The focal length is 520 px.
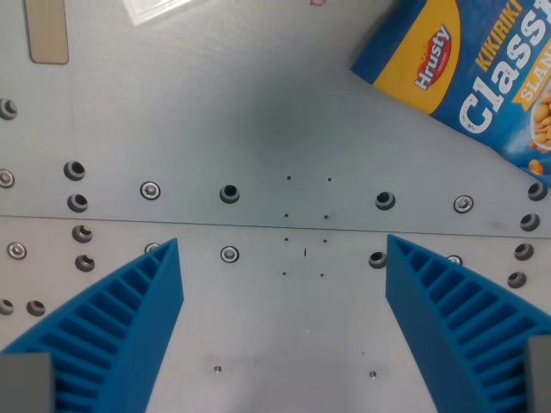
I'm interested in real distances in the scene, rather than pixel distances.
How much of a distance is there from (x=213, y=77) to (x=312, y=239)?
17.3 centimetres

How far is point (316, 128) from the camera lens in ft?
1.45

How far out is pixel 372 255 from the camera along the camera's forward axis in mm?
496

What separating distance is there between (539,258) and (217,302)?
1.025 ft

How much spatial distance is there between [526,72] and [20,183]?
1.386 ft

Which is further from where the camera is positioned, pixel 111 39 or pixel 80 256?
pixel 80 256

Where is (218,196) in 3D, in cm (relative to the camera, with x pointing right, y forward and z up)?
(-5.4, 46.7, 1.4)

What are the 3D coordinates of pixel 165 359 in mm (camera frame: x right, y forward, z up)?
(-117, 542, -153)

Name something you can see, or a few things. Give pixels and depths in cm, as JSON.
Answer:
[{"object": "grey metal table", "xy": [258, 112], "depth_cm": 43.4}]

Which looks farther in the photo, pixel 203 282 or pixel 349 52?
pixel 203 282

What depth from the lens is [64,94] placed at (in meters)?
0.42

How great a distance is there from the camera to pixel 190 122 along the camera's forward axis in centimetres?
43.7

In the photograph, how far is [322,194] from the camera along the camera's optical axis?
467mm

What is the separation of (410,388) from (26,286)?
0.41m

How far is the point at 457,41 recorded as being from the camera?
14.97 inches

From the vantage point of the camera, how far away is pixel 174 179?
459 mm

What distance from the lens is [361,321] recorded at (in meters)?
0.53

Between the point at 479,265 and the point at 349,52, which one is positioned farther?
the point at 479,265
